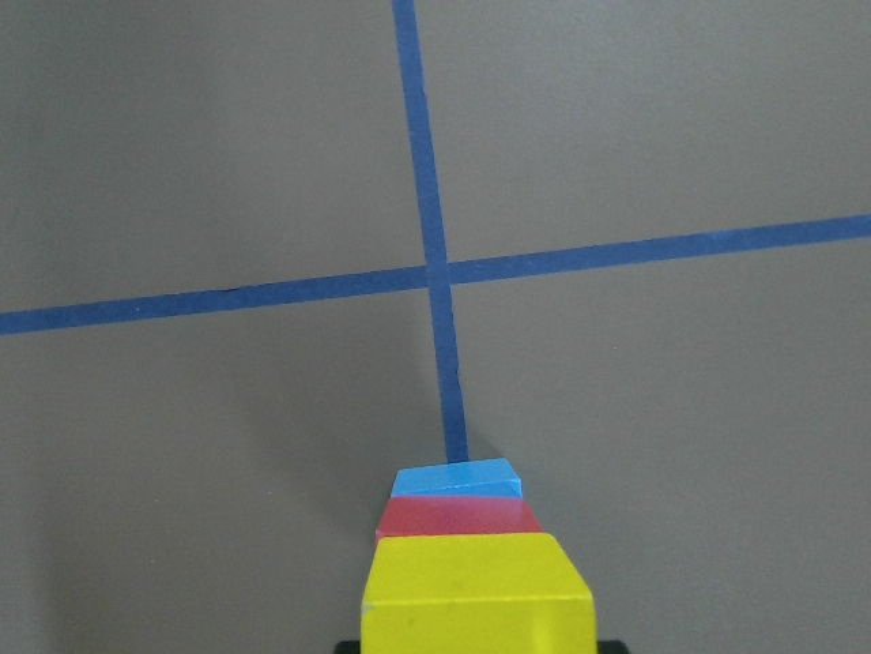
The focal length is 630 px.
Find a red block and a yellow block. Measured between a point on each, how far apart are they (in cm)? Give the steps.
Red block: pixel (410, 514), depth ≈ 21.4 cm
Yellow block: pixel (494, 593), depth ≈ 14.0 cm
Difference in the image plane ≈ 2.2 cm
Depth difference = 21.4 - 14.0 = 7.4 cm
Distance = √(difference in the image plane² + depth difference²) = √(2.2² + 7.4²) = 7.7 cm
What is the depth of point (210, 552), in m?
0.28
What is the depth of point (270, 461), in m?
0.28
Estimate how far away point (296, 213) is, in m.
0.28
